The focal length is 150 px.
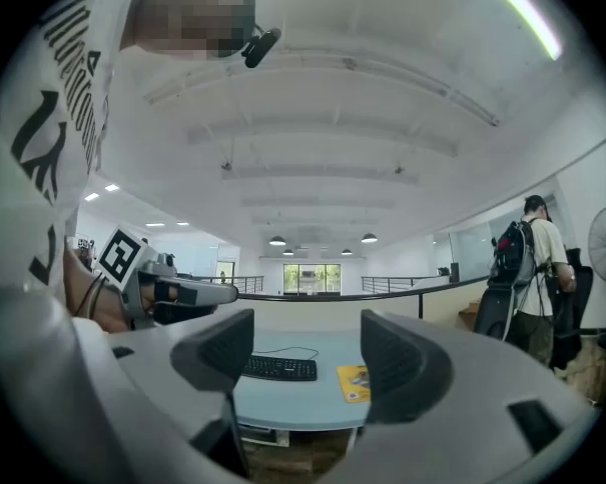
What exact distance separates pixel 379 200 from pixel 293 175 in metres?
3.081

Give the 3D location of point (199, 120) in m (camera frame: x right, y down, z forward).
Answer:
(-1.866, -2.162, 1.901)

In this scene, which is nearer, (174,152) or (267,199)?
(174,152)

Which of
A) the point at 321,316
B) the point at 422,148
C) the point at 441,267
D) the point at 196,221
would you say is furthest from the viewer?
the point at 441,267

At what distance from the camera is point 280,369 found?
21.86 inches

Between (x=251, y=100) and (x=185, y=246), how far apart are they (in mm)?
5826

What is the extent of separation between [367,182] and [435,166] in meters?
1.915

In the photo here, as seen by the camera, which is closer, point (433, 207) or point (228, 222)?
point (433, 207)

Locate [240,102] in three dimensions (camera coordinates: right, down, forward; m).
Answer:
(-1.000, -2.214, 1.739)

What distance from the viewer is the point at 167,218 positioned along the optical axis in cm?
443.8

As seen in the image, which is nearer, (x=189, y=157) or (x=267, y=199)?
(x=189, y=157)

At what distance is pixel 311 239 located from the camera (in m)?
7.489

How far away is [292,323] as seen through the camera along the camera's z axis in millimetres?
1093

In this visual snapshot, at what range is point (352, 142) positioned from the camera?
105.46 inches

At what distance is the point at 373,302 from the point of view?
1.136 metres

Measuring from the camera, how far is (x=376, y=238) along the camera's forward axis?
15.180 ft

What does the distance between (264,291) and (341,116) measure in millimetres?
6825

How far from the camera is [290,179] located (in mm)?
3913

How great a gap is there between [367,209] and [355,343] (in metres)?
5.118

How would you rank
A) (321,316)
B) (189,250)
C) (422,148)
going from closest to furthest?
(321,316), (422,148), (189,250)

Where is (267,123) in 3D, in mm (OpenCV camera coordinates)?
(-637, -2129, 2219)

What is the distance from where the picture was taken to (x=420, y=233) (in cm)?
379.5

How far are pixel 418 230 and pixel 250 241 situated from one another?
20.085 ft
